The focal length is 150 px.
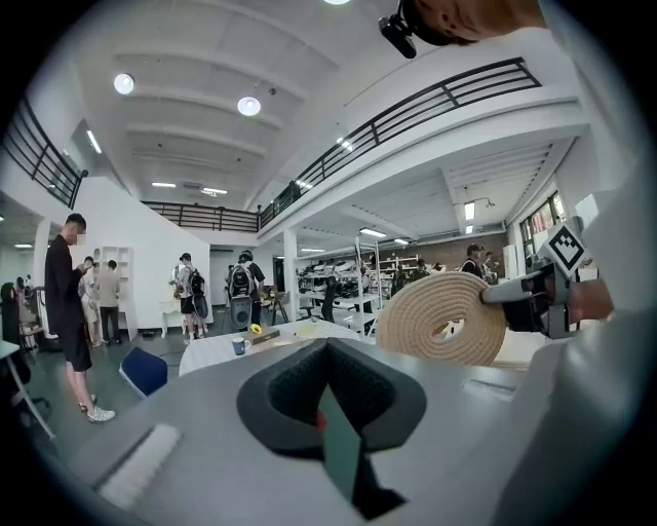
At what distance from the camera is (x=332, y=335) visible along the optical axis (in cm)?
109.1

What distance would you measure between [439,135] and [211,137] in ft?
21.276

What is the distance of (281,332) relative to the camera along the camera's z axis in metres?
1.173

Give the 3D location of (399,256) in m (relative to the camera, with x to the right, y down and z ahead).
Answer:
(2.889, -0.204, 5.809)

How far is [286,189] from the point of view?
163.85 inches

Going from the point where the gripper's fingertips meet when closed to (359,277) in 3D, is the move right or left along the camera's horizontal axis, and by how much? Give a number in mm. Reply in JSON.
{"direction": "right", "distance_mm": 474}

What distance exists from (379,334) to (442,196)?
146.66 inches

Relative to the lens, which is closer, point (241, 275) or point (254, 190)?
point (241, 275)

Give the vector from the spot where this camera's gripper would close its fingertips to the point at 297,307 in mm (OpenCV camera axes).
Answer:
(-737, 1081, 3560)

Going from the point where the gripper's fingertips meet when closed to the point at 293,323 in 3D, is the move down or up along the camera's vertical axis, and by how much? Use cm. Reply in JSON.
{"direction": "down", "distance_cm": 54.9}

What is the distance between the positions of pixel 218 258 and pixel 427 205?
269.19 inches

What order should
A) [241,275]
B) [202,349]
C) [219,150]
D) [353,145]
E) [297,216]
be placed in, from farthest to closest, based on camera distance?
1. [219,150]
2. [297,216]
3. [353,145]
4. [241,275]
5. [202,349]

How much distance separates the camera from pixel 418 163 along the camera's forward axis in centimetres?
148.8

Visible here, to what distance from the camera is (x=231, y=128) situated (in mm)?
3732

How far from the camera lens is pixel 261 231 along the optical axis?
16.499 ft

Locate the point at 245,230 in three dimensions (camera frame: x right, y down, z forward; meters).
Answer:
(-3.003, -1.143, 5.307)

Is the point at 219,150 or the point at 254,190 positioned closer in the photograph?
the point at 219,150

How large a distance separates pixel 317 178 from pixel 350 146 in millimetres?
999

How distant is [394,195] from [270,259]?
572.1 cm

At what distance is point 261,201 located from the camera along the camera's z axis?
7476mm

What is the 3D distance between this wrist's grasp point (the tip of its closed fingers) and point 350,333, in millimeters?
1125

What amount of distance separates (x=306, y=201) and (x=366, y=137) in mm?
1686

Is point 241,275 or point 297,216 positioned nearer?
point 241,275

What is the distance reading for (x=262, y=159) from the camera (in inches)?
215.83

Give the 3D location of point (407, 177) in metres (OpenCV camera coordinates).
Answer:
(1.043, -1.100, 1.745)

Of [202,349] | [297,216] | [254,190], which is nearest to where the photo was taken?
[202,349]

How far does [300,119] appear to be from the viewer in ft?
12.301
